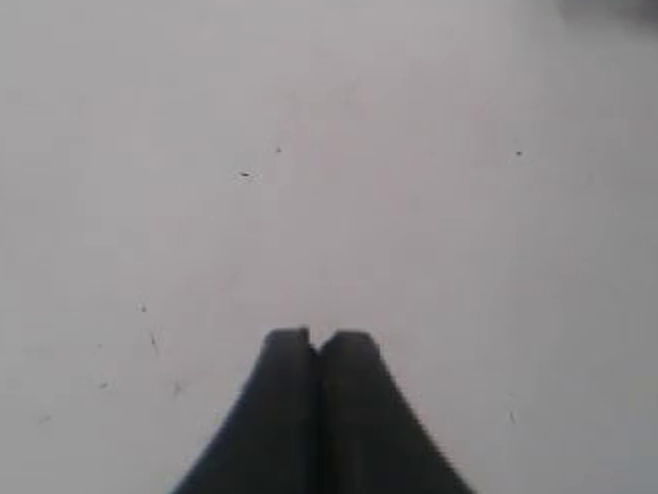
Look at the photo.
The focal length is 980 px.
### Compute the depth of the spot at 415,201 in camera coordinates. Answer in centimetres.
~31.2 cm.

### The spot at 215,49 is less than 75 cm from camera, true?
Yes.

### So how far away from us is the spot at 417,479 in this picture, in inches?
~3.4 in.

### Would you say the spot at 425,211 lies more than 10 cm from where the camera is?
Yes.

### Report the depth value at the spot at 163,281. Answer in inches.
~11.6 in.

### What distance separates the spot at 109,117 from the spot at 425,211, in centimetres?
~12.0 cm.

